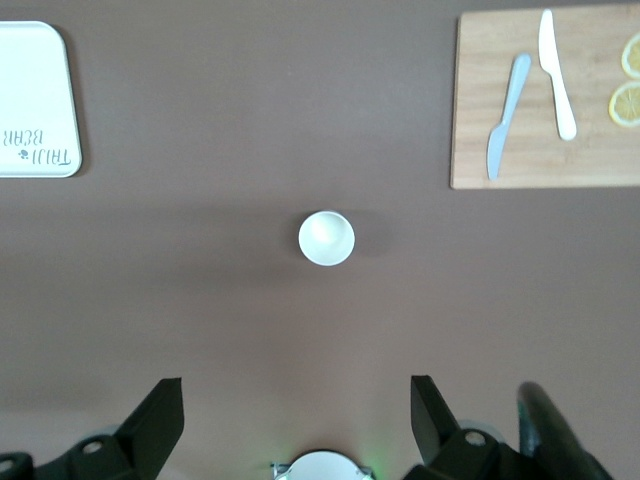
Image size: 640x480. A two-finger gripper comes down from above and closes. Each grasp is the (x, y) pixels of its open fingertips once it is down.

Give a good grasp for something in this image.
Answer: [[298, 248], [355, 246]]

